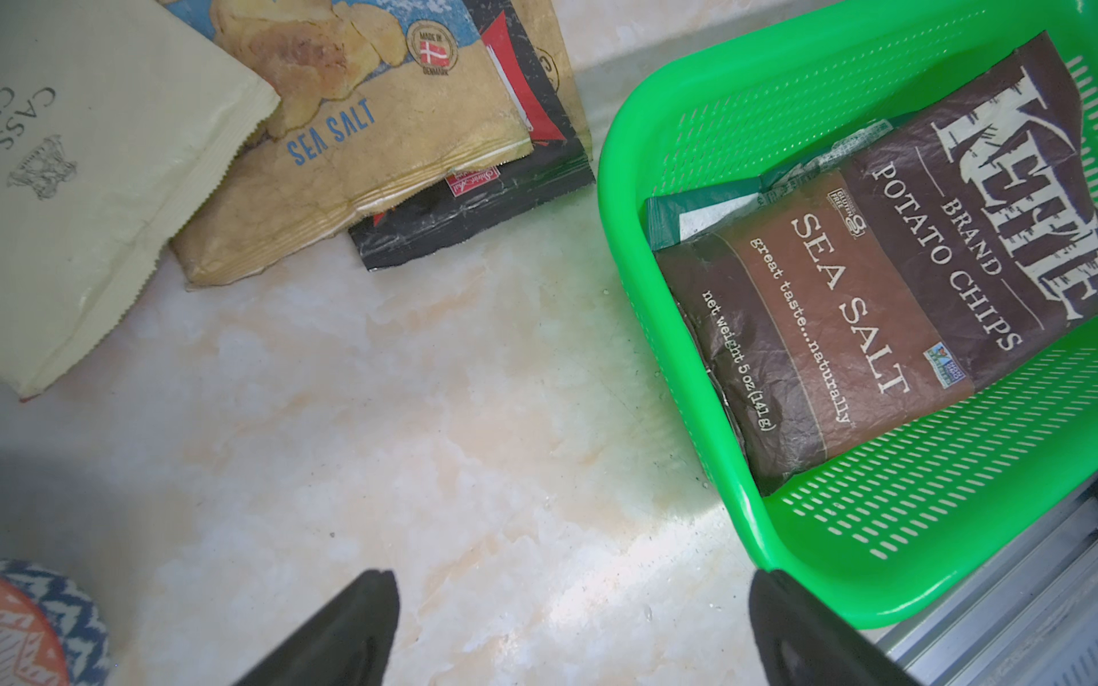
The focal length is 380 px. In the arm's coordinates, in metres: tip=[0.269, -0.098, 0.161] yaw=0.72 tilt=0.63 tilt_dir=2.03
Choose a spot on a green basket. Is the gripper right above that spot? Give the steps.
Green basket: pixel (878, 527)
Where the gripper would land: (518, 482)
Error right in the picture ≈ 0.189 m
Error up in the picture ≈ -0.018 m
Picture right, in the arm's axes = (cos(yaw), sin(yaw)) = (cos(0.72), sin(0.72)) = (0.752, 0.659)
Picture up, in the arm's axes = (-sin(yaw), cos(yaw)) = (-0.659, 0.752)
Move = error right × picture right + error up × picture up = 0.189 × (0.752, 0.659) + (-0.018) × (-0.659, 0.752) = (0.154, 0.111) m
Target = tip + move = (0.269, -0.098) + (0.154, 0.111) = (0.423, 0.013) m
Distance to move = √(0.154² + 0.111²) = 0.190 m
Lined up (within 0.02 m)? 0.190 ≥ 0.02, so no
